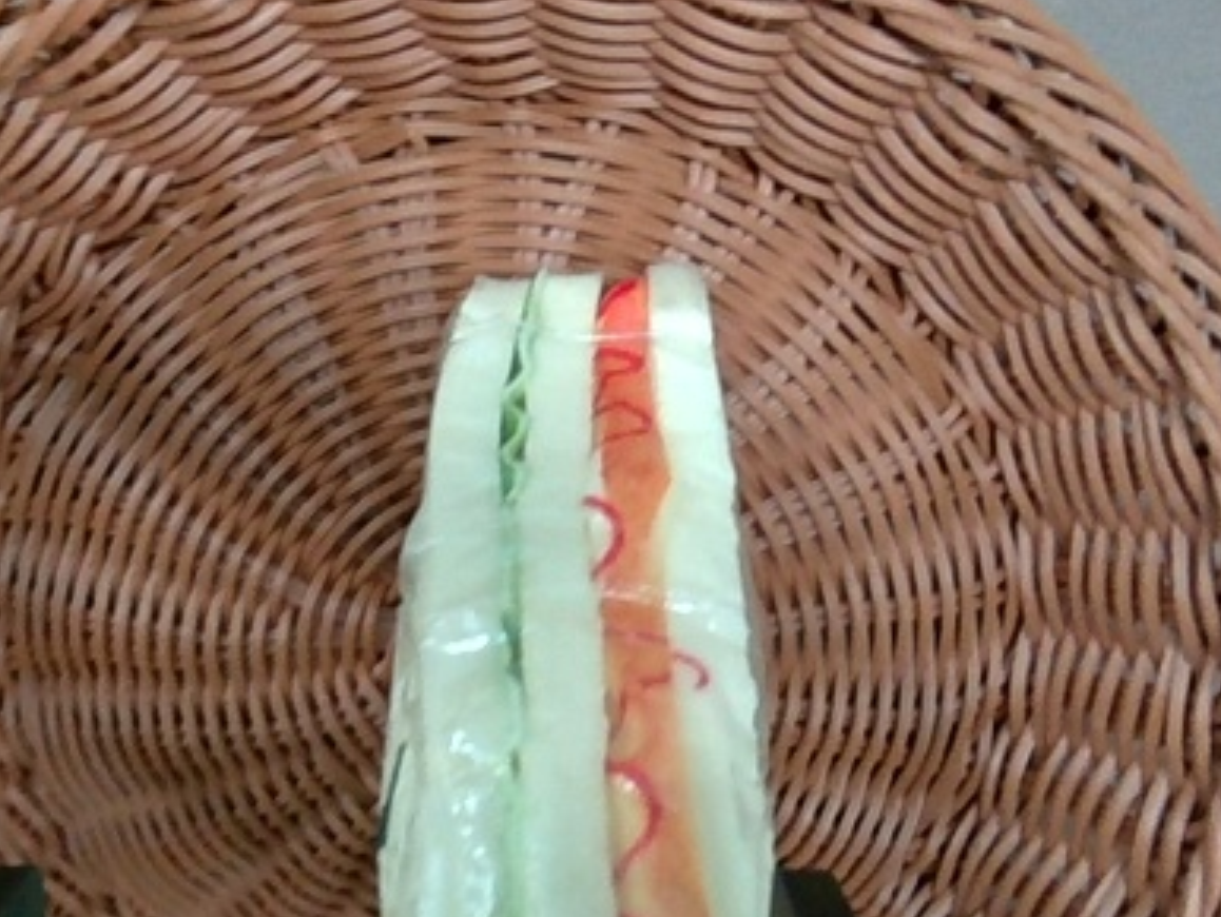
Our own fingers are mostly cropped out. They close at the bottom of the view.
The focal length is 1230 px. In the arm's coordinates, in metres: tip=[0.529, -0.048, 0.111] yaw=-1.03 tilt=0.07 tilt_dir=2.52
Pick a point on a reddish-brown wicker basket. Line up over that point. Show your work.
Reddish-brown wicker basket: pixel (45, 472)
Spot straight below the gripper: (417, 889)
Gap right in the image ≈ -0.091 m
Gap up in the image ≈ 0.039 m
Image right, in the arm's axes = (cos(yaw), sin(yaw)) = (cos(-1.03), sin(-1.03)) = (0.515, -0.857)
Image up, in the arm's axes = (-sin(yaw), cos(yaw)) = (0.857, 0.515)
Move = gap right · image right + gap up · image up = -0.091 · (0.515, -0.857) + 0.039 · (0.857, 0.515) = (-0.013, 0.098) m
Target = tip + move = (0.529, -0.048) + (-0.013, 0.098) = (0.516, 0.050) m
Distance to move = √((-0.013)² + 0.098²) = 0.099 m
Lined up to begin with (within 0.02 m)? 0.099 ≥ 0.02, so no
